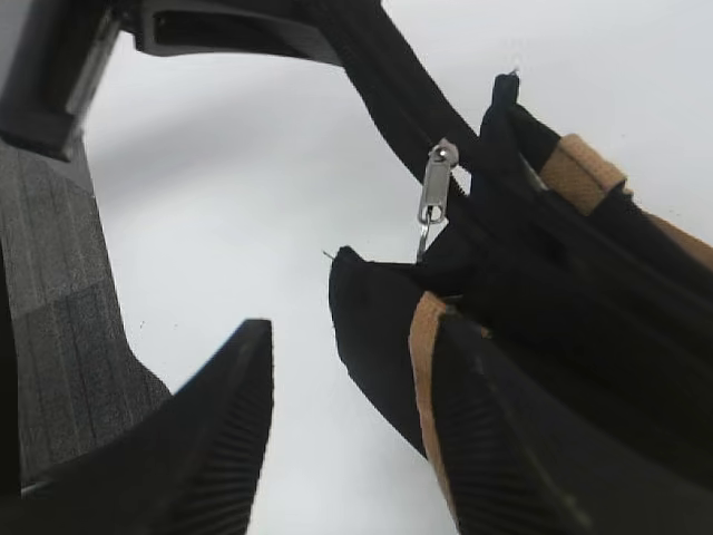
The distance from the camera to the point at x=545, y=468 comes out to 2.6 inches.
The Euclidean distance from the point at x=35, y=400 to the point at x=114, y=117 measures 38.2 inches.
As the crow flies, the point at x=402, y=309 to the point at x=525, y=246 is 2.2 inches.
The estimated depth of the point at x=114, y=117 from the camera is 18.9 inches.
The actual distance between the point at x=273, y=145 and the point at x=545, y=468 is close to 15.8 inches.
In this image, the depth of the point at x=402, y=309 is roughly 7.6 inches.
